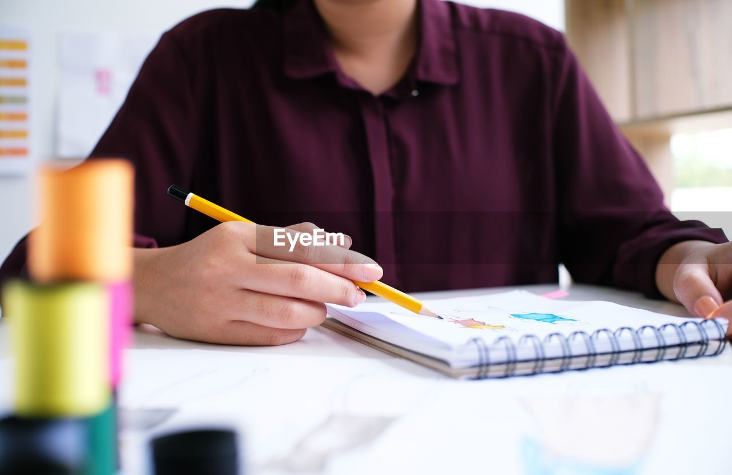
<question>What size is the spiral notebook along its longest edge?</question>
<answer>0.219m.</answer>
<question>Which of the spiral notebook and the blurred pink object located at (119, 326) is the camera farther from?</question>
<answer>The spiral notebook.</answer>
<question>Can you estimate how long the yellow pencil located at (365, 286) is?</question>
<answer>0.192m.</answer>
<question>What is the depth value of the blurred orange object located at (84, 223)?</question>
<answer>0.293m.</answer>
